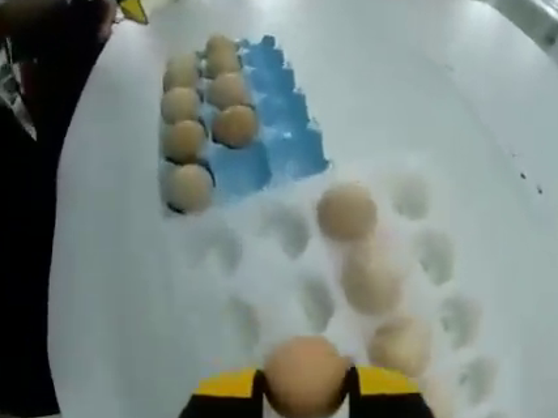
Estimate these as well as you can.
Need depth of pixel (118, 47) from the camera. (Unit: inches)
Estimated at 15.1 in.
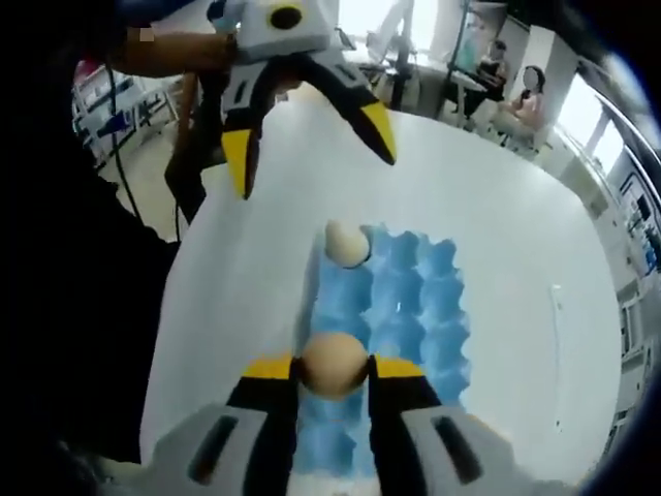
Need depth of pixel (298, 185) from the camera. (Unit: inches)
Estimated at 11.5 in.
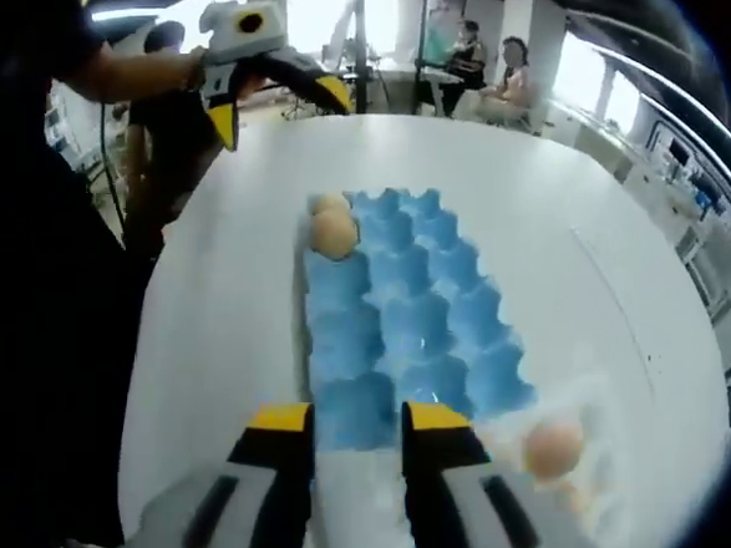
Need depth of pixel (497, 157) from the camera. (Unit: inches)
Estimated at 17.3 in.
